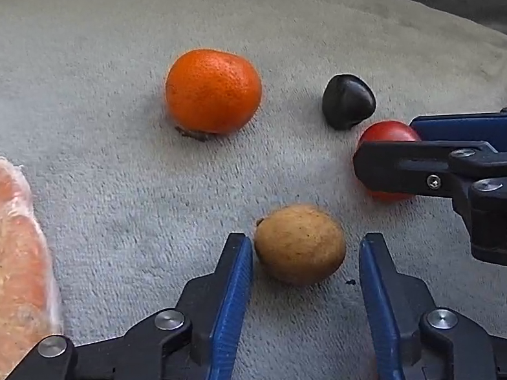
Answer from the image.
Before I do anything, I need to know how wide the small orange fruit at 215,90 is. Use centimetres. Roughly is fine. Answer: about 4 centimetres
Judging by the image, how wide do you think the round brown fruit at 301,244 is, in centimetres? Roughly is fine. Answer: about 3 centimetres
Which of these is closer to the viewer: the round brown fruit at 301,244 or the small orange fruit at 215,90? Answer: the round brown fruit
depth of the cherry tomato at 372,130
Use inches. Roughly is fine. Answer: about 6 inches
